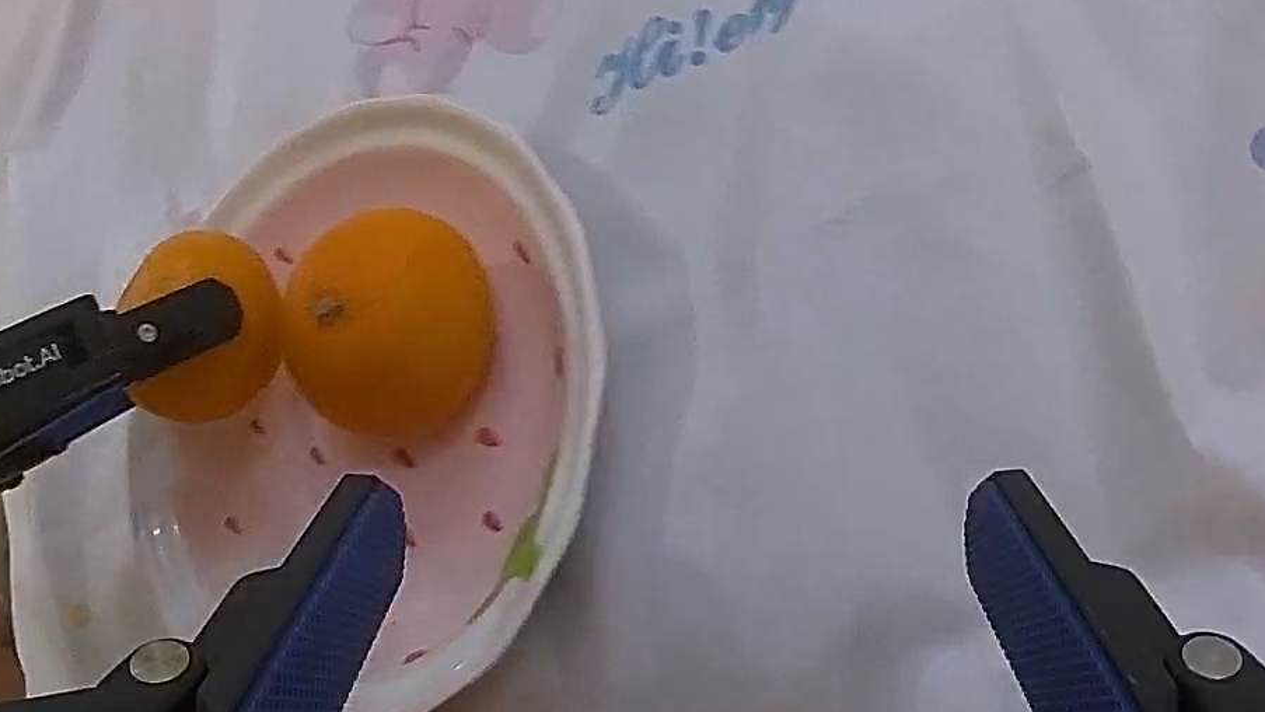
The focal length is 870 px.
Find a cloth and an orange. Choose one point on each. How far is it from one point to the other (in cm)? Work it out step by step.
Cloth: at (1260, 80), depth: about 16.0 cm
Orange: at (387, 307), depth: about 20.9 cm
Difference in the image plane: about 21.1 cm
Depth difference = 20.9 - 16.0 = 4.9 cm
Distance = sqrt(difference in the image plane^2 + depth difference^2) = sqrt(21.1^2 + 4.9^2) = 21.7 cm
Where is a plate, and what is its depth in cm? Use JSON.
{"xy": [224, 498], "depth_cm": 26.7}
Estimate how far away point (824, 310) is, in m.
0.195
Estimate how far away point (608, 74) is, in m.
0.247
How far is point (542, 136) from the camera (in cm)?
25.3
